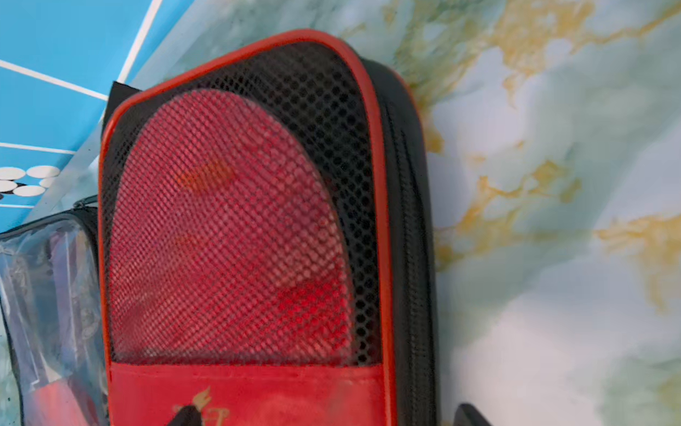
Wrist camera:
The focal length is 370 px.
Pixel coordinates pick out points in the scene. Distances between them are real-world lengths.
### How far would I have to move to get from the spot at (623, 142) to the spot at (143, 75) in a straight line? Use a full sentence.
The direct distance between the spot at (623, 142) and the spot at (143, 75) works out to 22.2 cm.

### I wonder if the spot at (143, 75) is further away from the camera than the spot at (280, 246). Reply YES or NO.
YES

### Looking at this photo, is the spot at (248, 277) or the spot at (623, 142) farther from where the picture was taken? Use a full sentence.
Between the spot at (248, 277) and the spot at (623, 142), the one lying at greater depth is the spot at (248, 277).

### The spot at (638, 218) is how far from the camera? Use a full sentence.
From the lens, the spot at (638, 218) is about 9.8 cm away.

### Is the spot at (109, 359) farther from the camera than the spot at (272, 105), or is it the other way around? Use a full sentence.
Comparing how far the spot at (109, 359) and the spot at (272, 105) are from the camera, the farther is the spot at (109, 359).

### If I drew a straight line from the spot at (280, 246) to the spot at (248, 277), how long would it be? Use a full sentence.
In the real scene, the spot at (280, 246) and the spot at (248, 277) are separated by 1.8 cm, point to point.

